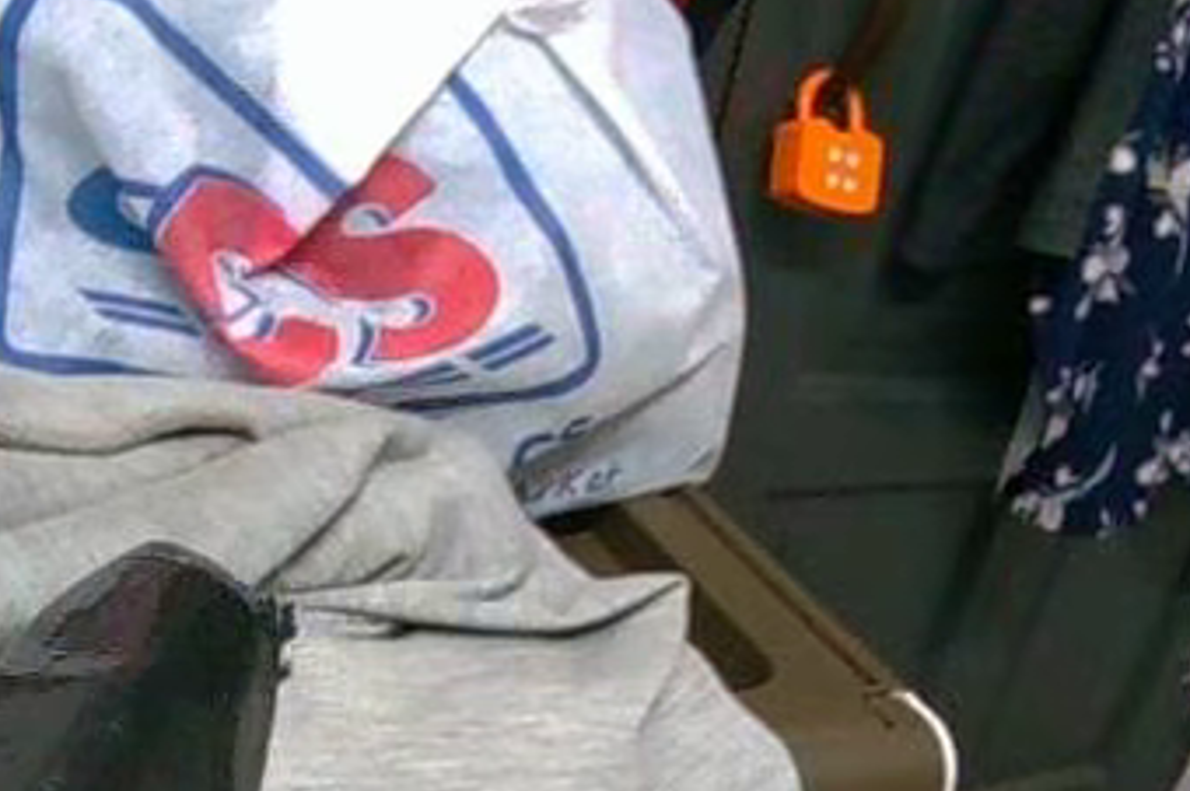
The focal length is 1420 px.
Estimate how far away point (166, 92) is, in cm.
32.8
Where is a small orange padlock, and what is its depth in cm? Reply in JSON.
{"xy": [824, 169], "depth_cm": 79.6}
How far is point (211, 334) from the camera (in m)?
0.342
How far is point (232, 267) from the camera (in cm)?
34.1
